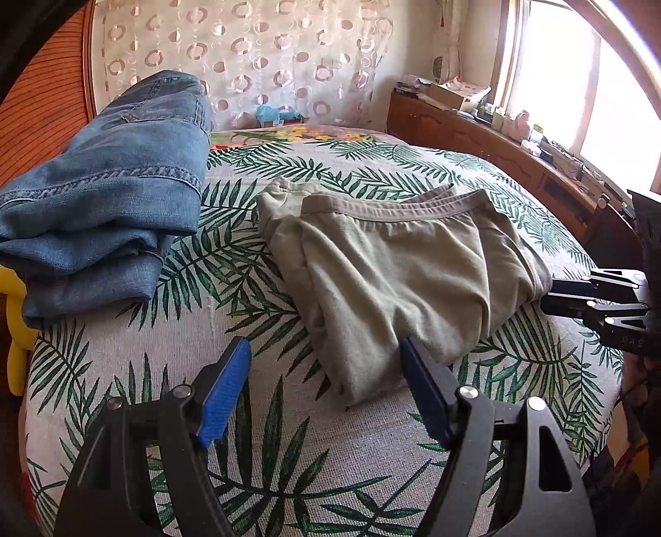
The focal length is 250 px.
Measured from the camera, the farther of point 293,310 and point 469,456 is point 293,310.
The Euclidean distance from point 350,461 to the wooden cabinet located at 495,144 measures 168.9 cm.
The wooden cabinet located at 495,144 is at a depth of 112.1 cm.
